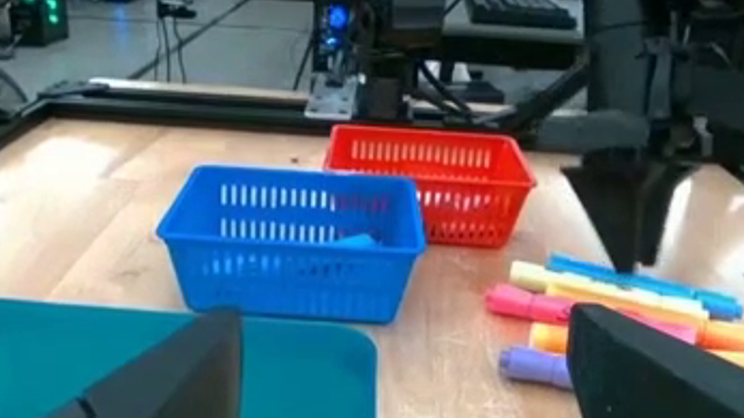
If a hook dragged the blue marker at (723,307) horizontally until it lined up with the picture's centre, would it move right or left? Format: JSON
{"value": "left"}
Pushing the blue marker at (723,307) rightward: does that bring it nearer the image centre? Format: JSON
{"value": "no"}
